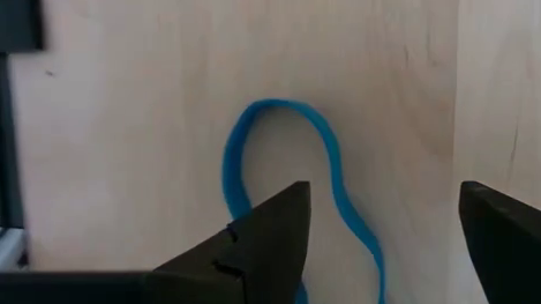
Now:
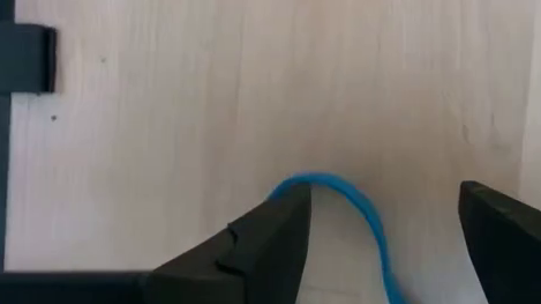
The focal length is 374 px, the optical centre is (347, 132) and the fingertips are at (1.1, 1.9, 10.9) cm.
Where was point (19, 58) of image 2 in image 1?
[11, 21]
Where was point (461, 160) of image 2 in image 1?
[404, 78]
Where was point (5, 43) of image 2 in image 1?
out of view
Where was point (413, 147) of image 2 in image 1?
[361, 70]
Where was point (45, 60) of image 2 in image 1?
[34, 21]
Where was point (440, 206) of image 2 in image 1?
[388, 126]
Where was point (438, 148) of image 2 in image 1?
[383, 70]
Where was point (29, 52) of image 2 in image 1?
[19, 15]
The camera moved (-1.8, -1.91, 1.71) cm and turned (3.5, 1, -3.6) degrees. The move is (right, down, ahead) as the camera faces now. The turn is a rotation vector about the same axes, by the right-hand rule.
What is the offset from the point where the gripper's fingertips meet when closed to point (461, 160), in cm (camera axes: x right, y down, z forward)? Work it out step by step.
Match in image 1: (404, 78)
Lens distortion: small
With the camera's turn undone = (404, 78) rotated by (-3.5, -1, 3.6) degrees = (400, 105)
Parallax in x = 400 - 461 = -61 px
Pixels from centre = 400 - 347 = 53 px
Depth = (focal length * move right - pixels from centre * move ahead) / parallax = (374 * (-1.8) - 53 * 1.71) / (-61) = (-673.2 - 90.63) / (-61) = -763.83 / (-61) = 12.5 cm
Right of the camera = (x - centre x) * depth / focal length = (461 - 347) * 12.5 / 374 = 3.8 cm
Down from the camera = (y - centre y) * depth / focal length = (160 - 132) * 12.5 / 374 = 0.9 cm
From the fingertips = (right, down, depth) - fingertips = (3.8, 0.9, 12.5) - (1.1, 1.9, 10.9) = (2.7, -1.0, 1.6) cm
Between the fingers? no
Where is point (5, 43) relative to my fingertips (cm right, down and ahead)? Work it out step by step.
Match in image 1: out of view, so can't triangulate
Estimated depth: about 14.0 cm
Right of the camera: about -13.0 cm
Down from the camera: about -3.4 cm
From the fingertips = (right, down, depth) - fingertips = (-13.0, -3.4, 14.0) - (1.1, 1.9, 10.9) = (-14.1, -5.3, 3.1) cm
Between the fingers? no
